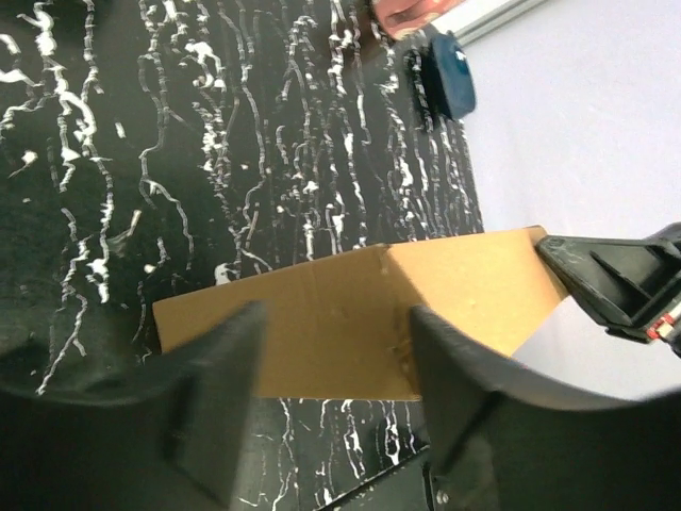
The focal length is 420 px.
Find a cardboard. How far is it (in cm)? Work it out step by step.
Location: (336, 345)
Edge pixels: (348, 253), (382, 399)
Size in pixels = √((382 - 348)² + (399 - 253)²) = 150 px
True size ≈ 5.7 cm
Depth = focal length × true size / size in pixels = 420 × 5.7 / 150 = 16.0 cm
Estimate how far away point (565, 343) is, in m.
0.732
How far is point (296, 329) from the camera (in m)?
0.176
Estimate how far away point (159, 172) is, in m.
0.291
